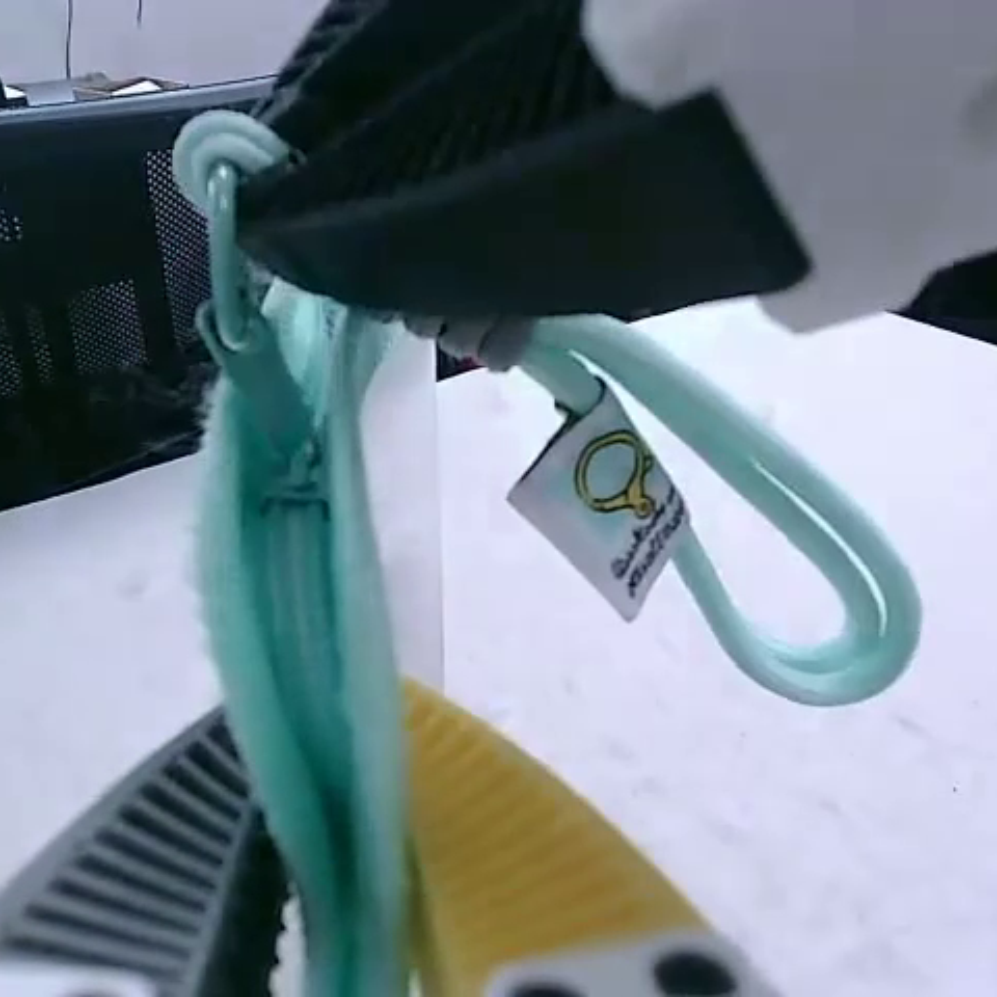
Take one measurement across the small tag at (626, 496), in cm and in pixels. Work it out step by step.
True size ≈ 2.2 cm
Endpoints: (566, 555), (659, 464)
Size in pixels = √((659 - 566)² + (555 - 464)²) = 130 px
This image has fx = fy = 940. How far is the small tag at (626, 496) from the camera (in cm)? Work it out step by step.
Depth = focal length × true size / size in pixels = 940 × 2.2 / 130 = 15.9 cm
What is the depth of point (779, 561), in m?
0.435
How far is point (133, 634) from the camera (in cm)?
40.7
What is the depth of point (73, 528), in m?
0.480
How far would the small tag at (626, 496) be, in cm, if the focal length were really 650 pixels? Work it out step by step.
Depth = focal length × true size / size in pixels = 650 × 2.2 / 130 = 11.0 cm
